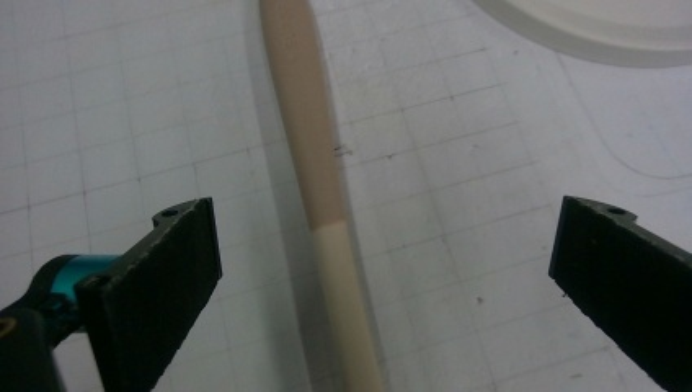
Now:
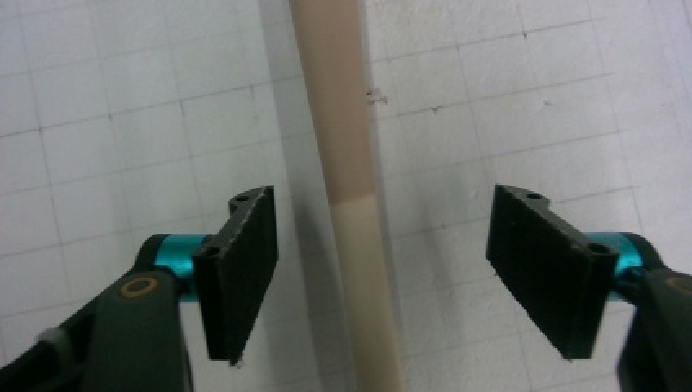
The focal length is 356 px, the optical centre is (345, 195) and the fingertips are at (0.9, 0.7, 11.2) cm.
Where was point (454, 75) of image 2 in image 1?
[402, 131]
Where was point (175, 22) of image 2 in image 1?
[190, 107]
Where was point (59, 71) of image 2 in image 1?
[101, 148]
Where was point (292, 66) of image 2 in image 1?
[279, 132]
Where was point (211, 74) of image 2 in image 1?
[217, 142]
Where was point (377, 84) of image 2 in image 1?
[344, 141]
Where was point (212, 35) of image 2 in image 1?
[218, 114]
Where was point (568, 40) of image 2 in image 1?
[485, 99]
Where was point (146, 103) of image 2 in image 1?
[166, 167]
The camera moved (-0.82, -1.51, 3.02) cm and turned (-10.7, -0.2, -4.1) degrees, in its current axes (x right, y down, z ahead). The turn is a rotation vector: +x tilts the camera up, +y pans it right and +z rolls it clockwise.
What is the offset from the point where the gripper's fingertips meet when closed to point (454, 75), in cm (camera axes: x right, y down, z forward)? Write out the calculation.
Same point in image 1: (402, 131)
Lens distortion: small
Without the rotation = (402, 131) rotated by (10.7, 0.2, 4.1) degrees = (413, 64)
Shift in x = 413 - 454 = -41 px
Pixels from centre = 413 - 345 = 68 px
Depth = (focal length * move right - pixels from centre * move ahead) / shift = (356 * (-0.82) - 68 * 3.02) / (-41) = (-291.92 - 205.36) / (-41) = -497.28 / (-41) = 12.1 cm
Right of the camera = (x - centre x) * depth / focal length = (454 - 345) * 12.1 / 356 = 3.7 cm
Down from the camera = (y - centre y) * depth / focal length = (75 - 195) * 12.1 / 356 = -4.1 cm
From the fingertips = (right, down, depth) - fingertips = (3.7, -4.1, 12.1) - (0.9, 0.7, 11.2) = (2.8, -4.8, 0.9) cm
Would the fingertips close on that exact spot? no
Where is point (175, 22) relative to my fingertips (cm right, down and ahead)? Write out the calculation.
Same point in image 1: (190, 107)
Lens distortion: small
Without the rotation = (190, 107) rotated by (10.7, 0.2, 4.1) degrees = (190, 20)
Shift in x = 190 - 175 = 15 px
Pixels from centre = 190 - 345 = -155 px
Depth = (focal length * move right - pixels from centre * move ahead) / shift = (356 * (-0.82) - (-155) * 3.02) / 15 = (-291.92 - (-468.1)) / 15 = 176.18 / 15 = 11.7 cm
Right of the camera ~ -5.7 cm
Down from the camera ~ -5.8 cm
From the fingertips = (right, down, depth) - fingertips = (-5.7, -5.8, 11.7) - (0.9, 0.7, 11.2) = (-6.6, -6.5, 0.5) cm
Would the fingertips close on that exact spot? no
